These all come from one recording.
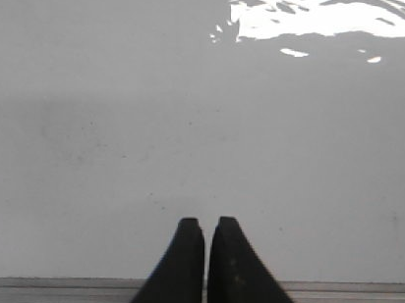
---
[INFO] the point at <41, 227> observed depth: 17.3 cm
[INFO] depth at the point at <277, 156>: 17.2 cm
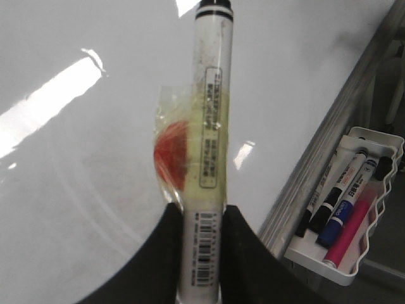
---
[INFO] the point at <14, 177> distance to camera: 15.9 cm
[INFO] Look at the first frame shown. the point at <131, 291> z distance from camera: 16.9 cm
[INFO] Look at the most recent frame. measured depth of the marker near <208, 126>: 10.1 cm
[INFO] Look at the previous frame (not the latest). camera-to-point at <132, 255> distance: 17.0 cm
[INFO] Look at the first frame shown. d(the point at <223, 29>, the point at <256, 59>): 1.7 cm
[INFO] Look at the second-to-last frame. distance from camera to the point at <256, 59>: 17.7 cm
